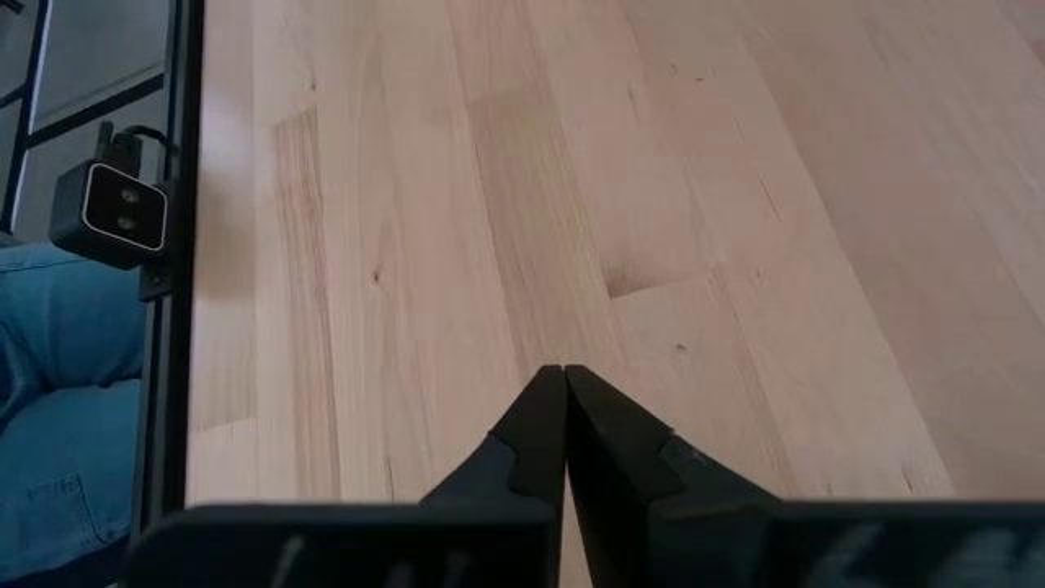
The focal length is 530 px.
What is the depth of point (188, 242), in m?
0.32
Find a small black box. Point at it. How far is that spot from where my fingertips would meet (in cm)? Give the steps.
Where the fingertips would meet: at (569, 384), depth: about 10.9 cm
Small black box: at (110, 209), depth: about 28.5 cm
Forward = object depth - fingertip depth = 28.5 - 10.9 = 17.6 cm
Right of the fingertips: about -23.4 cm
Down from the fingertips: about -6.5 cm
Total distance = sqrt(forward^2 + right^2 + down^2) = sqrt(17.6^2 + (-23.4)^2 + (-6.5)^2) = 30.0 cm
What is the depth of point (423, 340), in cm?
25.3
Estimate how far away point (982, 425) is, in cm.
17.9
